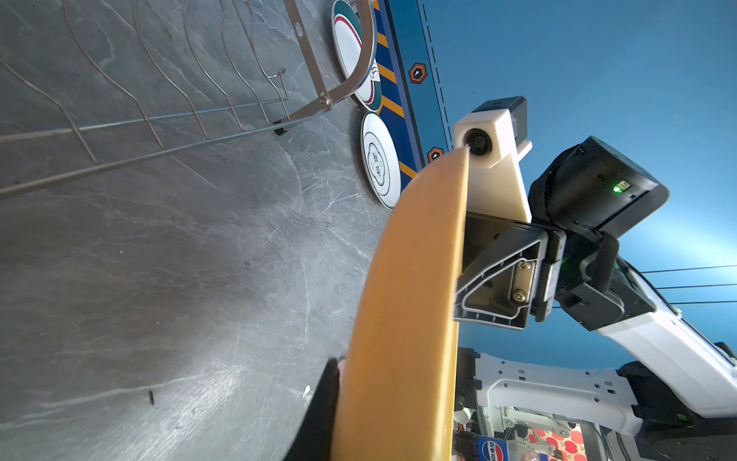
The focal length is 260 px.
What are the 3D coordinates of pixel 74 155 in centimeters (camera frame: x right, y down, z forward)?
(-17.7, -4.1, 16.0)

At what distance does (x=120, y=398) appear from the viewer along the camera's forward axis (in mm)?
162

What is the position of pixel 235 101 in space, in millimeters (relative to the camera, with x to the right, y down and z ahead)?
(-131, -124, 274)

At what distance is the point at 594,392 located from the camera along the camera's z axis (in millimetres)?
355

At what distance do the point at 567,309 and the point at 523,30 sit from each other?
571mm

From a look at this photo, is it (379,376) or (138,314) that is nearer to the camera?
(379,376)

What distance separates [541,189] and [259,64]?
13.11 inches

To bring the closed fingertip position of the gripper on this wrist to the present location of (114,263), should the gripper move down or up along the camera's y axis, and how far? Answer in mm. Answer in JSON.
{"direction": "up", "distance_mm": 28}

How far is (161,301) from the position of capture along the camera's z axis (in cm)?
18.9

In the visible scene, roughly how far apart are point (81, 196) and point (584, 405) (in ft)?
1.878

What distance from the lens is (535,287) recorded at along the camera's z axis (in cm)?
17.6

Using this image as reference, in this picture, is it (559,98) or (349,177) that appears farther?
(559,98)

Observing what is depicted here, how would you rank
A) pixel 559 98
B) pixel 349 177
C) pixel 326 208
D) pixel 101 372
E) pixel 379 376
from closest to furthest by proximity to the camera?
pixel 379 376
pixel 101 372
pixel 326 208
pixel 349 177
pixel 559 98

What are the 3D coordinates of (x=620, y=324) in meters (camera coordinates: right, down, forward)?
(0.252, 0.088, 0.248)

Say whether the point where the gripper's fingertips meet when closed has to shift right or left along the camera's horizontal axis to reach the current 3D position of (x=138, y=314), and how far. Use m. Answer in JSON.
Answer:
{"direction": "left", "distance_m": 0.149}

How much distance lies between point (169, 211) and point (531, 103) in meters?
0.692

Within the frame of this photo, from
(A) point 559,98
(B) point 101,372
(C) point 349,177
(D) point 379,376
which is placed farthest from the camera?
(A) point 559,98

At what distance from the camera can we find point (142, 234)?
0.607 ft

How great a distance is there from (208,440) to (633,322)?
0.387m

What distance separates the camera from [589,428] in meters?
0.360

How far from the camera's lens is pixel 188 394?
0.194m

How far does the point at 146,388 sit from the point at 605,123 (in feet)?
2.646

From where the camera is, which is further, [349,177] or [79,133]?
[349,177]

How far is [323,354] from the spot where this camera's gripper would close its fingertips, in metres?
0.264

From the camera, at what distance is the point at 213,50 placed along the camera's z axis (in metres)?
0.260

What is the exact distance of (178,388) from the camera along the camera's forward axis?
0.189m

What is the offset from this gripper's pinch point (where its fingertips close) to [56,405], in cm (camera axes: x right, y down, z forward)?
(-16.3, 4.0, 4.5)
